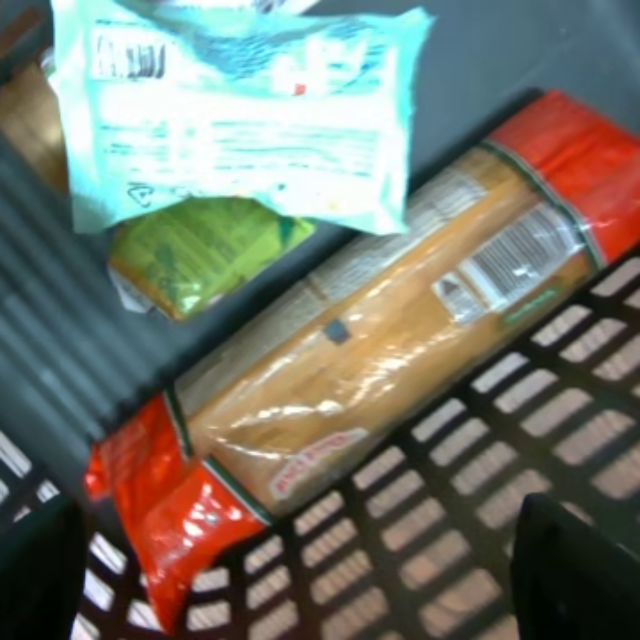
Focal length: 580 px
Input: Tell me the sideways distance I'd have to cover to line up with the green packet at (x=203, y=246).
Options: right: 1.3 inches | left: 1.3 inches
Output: left: 1.3 inches
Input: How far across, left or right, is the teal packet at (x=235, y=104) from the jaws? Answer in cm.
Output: Left: 1.8 centimetres.
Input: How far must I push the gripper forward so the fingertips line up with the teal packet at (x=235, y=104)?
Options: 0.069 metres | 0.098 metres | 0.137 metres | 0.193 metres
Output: 0.137 metres
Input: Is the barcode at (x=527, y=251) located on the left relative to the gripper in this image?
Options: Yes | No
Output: No
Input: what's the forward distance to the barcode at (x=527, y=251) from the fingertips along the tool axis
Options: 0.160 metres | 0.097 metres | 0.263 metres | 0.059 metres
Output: 0.160 metres
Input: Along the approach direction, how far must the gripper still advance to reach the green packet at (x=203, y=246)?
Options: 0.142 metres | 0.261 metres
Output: 0.142 metres
